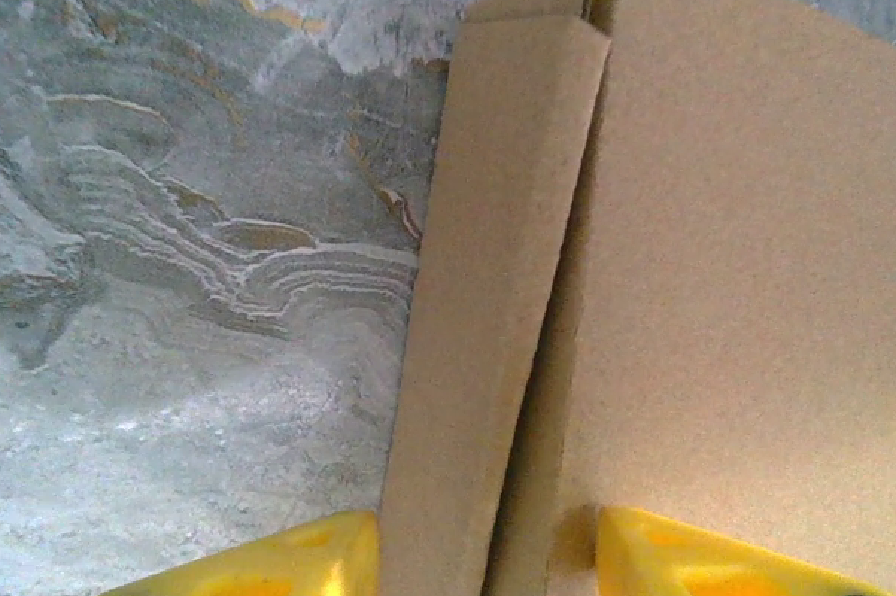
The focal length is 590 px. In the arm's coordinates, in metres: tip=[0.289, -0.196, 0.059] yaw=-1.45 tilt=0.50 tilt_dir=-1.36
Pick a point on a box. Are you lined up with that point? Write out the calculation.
Box: at (680, 298)
Going straight down, the gripper lands at: (472, 523)
Gap right in the image ≈ 0.032 m
Gap up in the image ≈ 0.036 m
Image right, in the arm's axes = (cos(yaw), sin(yaw)) = (cos(-1.45), sin(-1.45)) = (0.121, -0.993)
Image up, in the arm's axes = (-sin(yaw), cos(yaw)) = (0.993, 0.121)
Move = gap right × image right + gap up × image up = 0.032 × (0.121, -0.993) + 0.036 × (0.993, 0.121) = (0.040, -0.027) m
Goal = tip + move = (0.289, -0.196) + (0.040, -0.027) = (0.329, -0.223) m
Distance to move = √(0.040² + (-0.027)²) = 0.048 m
Lined up (within 0.02 m)? 0.048 ≥ 0.02, so no
